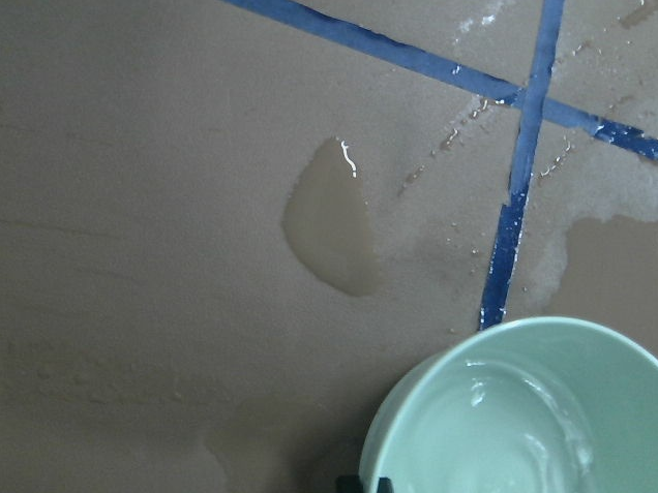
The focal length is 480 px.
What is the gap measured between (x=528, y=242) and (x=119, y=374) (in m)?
0.16

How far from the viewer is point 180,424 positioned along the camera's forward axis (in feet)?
0.54

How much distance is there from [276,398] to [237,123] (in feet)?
0.33

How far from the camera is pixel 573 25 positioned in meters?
0.21

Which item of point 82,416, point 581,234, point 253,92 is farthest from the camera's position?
point 581,234

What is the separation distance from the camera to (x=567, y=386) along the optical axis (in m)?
0.18

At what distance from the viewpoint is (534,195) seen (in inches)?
7.83

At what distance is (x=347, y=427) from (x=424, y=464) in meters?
0.03

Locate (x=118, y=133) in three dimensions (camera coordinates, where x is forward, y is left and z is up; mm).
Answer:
(167, 73, 39)

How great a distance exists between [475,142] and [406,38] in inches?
1.96

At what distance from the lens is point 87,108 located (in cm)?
16.5

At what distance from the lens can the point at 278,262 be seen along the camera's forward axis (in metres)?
0.17

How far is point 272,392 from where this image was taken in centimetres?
17.1

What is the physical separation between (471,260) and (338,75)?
0.291 ft

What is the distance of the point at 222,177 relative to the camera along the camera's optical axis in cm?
17.3

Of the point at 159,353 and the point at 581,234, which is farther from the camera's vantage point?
the point at 581,234

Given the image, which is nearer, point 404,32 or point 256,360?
point 256,360

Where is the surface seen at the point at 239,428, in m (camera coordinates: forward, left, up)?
(0.167, 0.031, -0.063)

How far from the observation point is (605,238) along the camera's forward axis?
205mm

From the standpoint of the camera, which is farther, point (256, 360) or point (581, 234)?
point (581, 234)

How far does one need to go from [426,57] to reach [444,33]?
0.044ft

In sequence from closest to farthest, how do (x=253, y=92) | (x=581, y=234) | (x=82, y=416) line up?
(x=82, y=416), (x=253, y=92), (x=581, y=234)

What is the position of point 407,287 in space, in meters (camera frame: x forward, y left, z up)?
(0.184, -0.030, -0.016)
